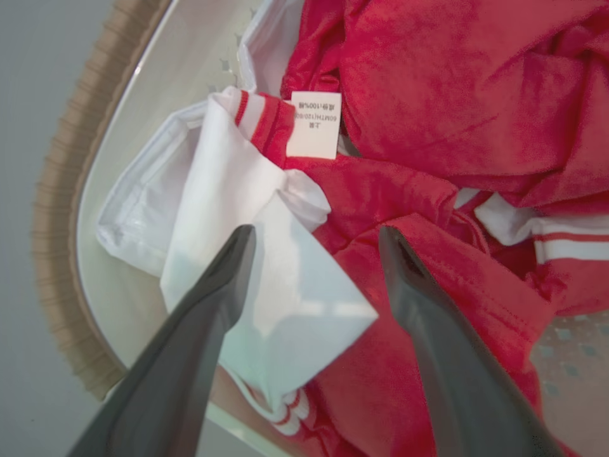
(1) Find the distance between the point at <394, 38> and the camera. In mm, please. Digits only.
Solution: 127
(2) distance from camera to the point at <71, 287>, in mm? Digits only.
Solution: 120
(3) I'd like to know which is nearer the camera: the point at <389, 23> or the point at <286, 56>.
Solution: point at <389, 23>
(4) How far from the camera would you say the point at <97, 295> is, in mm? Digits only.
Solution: 126
